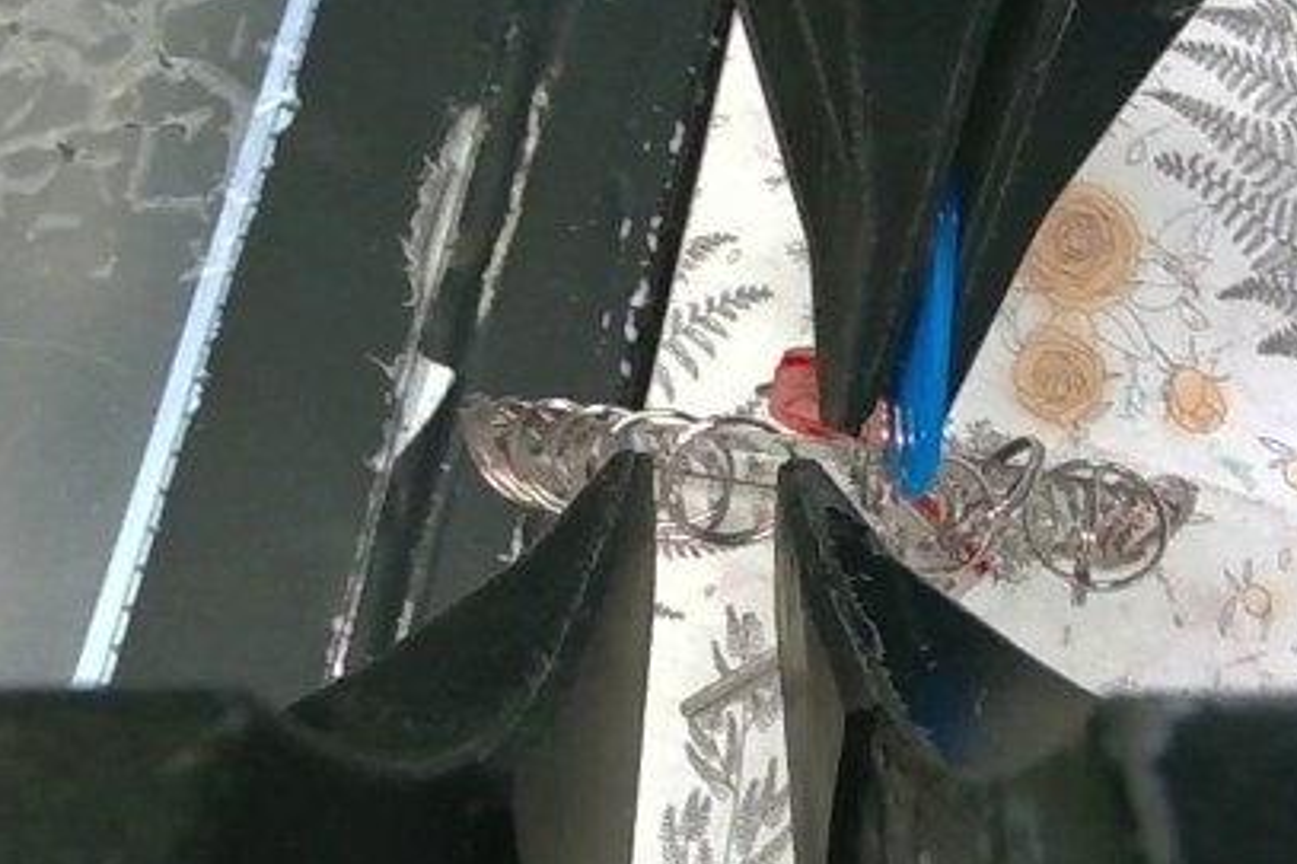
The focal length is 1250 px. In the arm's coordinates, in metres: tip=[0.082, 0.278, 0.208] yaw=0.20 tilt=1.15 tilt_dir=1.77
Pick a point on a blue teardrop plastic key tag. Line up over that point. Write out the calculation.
Blue teardrop plastic key tag: pixel (916, 432)
Spot straight below the gripper: (716, 603)
Offset right in the picture ≈ 0.028 m
Offset up in the picture ≈ 0.011 m
Picture right, in the arm's axes = (cos(yaw), sin(yaw)) = (cos(0.20), sin(0.20)) = (0.980, 0.199)
Picture up, in the arm's axes = (-sin(yaw), cos(yaw)) = (-0.199, 0.980)
Move = offset right × picture right + offset up × picture up = 0.028 × (0.980, 0.199) + 0.011 × (-0.199, 0.980) = (0.025, 0.016) m
Target = tip + move = (0.082, 0.278) + (0.025, 0.016) = (0.107, 0.294) m
Distance to move = √(0.025² + 0.016²) = 0.030 m
Already lined up (within 0.02 m)? 0.030 ≥ 0.02, so no
